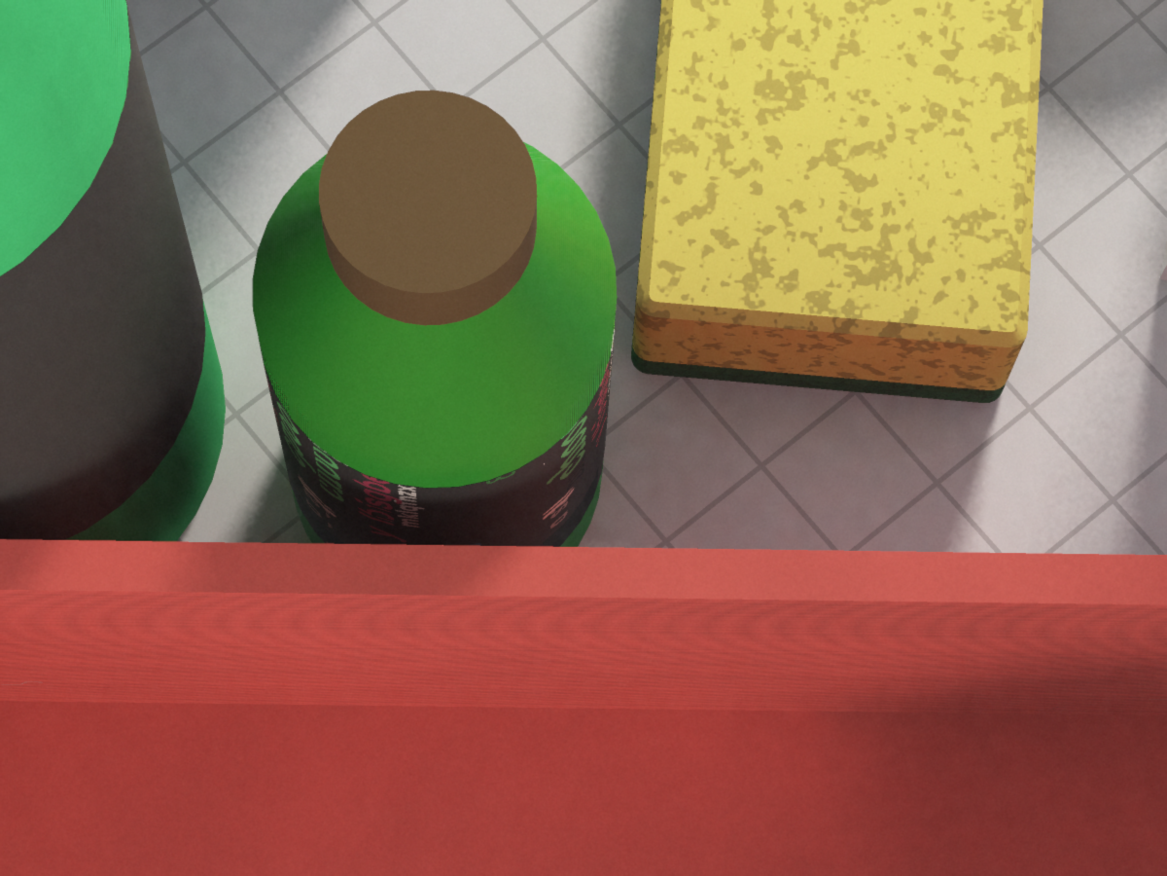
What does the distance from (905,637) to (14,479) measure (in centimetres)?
13.8

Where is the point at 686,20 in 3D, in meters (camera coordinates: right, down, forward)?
(0.018, -0.071, 0.569)

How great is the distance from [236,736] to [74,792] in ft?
0.093

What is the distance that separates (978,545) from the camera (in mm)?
576

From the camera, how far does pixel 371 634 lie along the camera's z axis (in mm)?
516

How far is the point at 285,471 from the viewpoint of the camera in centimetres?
57.7

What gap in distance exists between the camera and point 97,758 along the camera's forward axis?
558 millimetres

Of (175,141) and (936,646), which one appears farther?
(175,141)

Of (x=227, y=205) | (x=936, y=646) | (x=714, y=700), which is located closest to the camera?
(x=936, y=646)

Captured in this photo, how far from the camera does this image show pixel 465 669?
53.7 cm

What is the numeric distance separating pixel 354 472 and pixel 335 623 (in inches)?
0.99

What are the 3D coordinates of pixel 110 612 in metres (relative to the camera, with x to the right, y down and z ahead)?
(-0.072, 0.026, 0.505)

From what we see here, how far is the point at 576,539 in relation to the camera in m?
0.568

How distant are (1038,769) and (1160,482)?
5.7 cm

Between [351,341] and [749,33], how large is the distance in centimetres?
12.5

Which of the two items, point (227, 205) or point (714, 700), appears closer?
point (714, 700)

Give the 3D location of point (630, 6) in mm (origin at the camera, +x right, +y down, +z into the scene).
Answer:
(9, -78, 606)

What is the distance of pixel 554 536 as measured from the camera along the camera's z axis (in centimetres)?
55.0

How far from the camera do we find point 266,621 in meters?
0.509

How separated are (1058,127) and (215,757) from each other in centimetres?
18.8

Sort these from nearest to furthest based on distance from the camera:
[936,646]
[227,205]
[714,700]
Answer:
1. [936,646]
2. [714,700]
3. [227,205]

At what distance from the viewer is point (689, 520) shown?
57.6cm

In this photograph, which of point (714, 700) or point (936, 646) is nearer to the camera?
point (936, 646)
